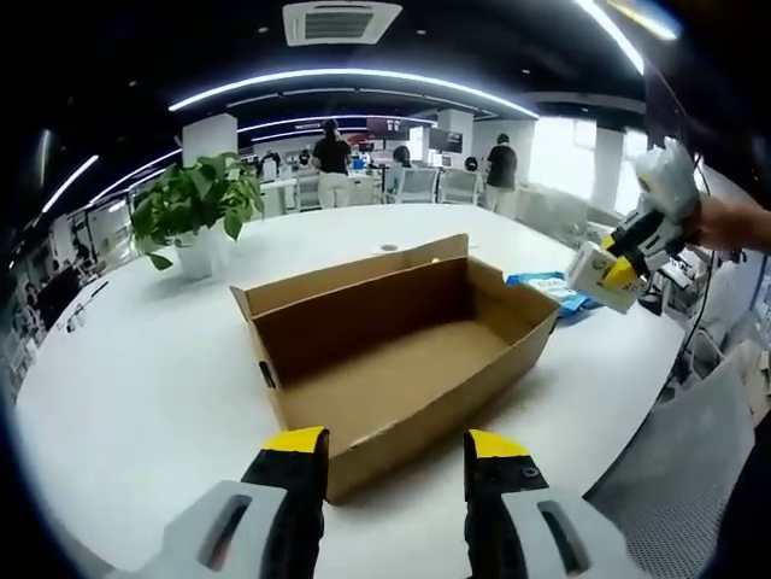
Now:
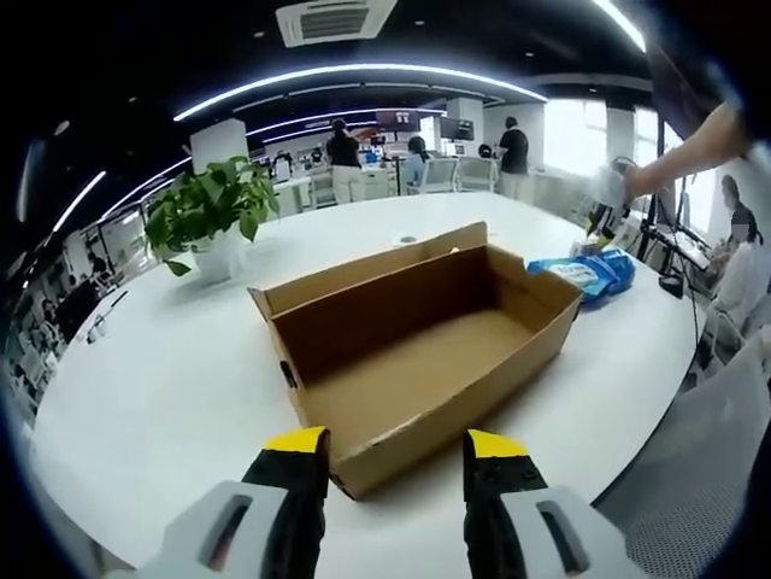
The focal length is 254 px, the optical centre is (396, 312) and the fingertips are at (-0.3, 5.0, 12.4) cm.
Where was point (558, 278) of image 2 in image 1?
[536, 291]
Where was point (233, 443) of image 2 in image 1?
[212, 443]
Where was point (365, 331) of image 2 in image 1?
[344, 335]
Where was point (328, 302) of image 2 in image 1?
[308, 305]
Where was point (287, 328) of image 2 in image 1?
[267, 329]
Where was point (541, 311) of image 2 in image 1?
[518, 324]
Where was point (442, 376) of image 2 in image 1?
[420, 383]
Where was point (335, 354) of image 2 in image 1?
[314, 356]
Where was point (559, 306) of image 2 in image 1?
[536, 319]
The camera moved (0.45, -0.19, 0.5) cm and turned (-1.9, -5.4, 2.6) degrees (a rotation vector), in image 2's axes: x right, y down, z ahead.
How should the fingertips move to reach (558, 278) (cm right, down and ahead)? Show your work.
Match in image 1: (536, 291)
Lens distortion: too large to triangulate
Depth by eye ≈ 24.9 cm
Right of the camera ≈ 18.7 cm
Down from the camera ≈ -4.0 cm
Offset = (right, down, depth) − fingertips = (18.7, -4.0, 24.9) − (-0.3, 5.0, 12.4) = (19.0, -9.0, 12.5) cm
Between the fingers? no
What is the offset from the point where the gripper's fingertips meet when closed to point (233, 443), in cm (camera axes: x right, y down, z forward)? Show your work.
Match in image 1: (212, 443)
Lens distortion: too large to triangulate
Depth by eye ≈ 19.8 cm
Right of the camera ≈ -17.0 cm
Down from the camera ≈ 13.6 cm
Offset = (right, down, depth) − fingertips = (-17.0, 13.6, 19.8) − (-0.3, 5.0, 12.4) = (-16.7, 8.6, 7.4) cm
Between the fingers? no
